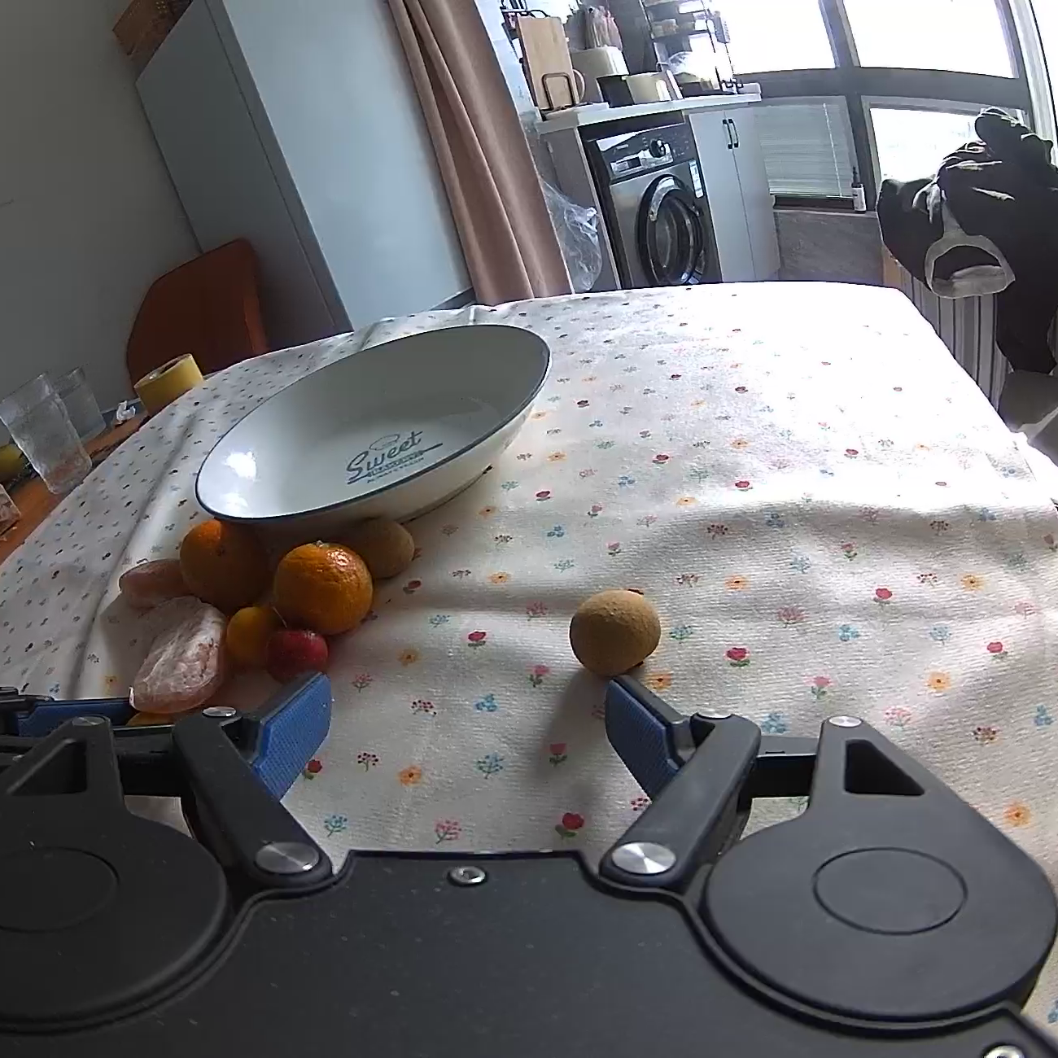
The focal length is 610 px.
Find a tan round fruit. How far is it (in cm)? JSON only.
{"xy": [613, 626], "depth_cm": 17.2}
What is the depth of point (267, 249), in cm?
109.3
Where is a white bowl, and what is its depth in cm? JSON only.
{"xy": [387, 431], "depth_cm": 36.0}
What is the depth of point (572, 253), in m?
1.388
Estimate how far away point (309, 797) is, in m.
0.177
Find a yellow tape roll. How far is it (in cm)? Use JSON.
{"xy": [179, 376], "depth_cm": 61.3}
